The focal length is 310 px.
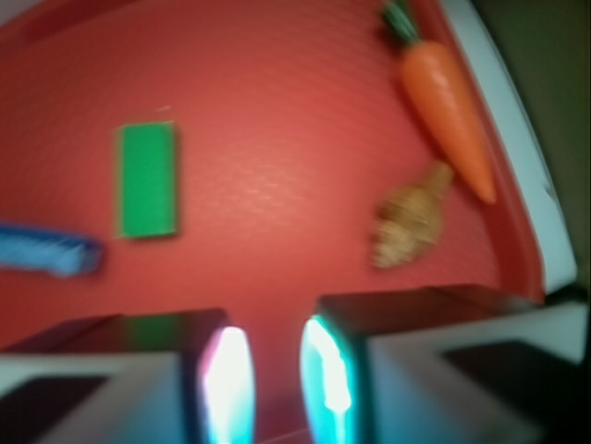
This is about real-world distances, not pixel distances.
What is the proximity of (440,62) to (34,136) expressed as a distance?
0.24 m

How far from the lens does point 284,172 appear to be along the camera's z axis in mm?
174

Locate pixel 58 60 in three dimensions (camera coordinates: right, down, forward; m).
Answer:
(-0.139, -0.104, 0.176)

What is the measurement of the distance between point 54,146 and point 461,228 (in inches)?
9.60

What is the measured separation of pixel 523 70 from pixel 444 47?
0.213ft

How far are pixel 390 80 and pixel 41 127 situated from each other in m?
0.21

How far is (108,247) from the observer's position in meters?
0.17

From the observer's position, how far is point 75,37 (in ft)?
0.58

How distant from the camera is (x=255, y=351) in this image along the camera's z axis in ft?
0.54

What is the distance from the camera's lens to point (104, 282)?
0.543ft

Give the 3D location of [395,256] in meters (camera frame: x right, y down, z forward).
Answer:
(0.057, 0.015, 0.150)

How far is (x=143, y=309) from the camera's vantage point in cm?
16.5

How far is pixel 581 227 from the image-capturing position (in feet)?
0.56

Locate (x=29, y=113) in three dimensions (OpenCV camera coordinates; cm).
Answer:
(-15.4, -6.9, 17.3)

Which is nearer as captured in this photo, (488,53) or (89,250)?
(89,250)

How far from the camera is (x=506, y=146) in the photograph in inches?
7.18

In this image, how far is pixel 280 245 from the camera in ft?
0.56

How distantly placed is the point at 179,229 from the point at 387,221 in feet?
0.37

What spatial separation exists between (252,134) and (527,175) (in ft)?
0.57
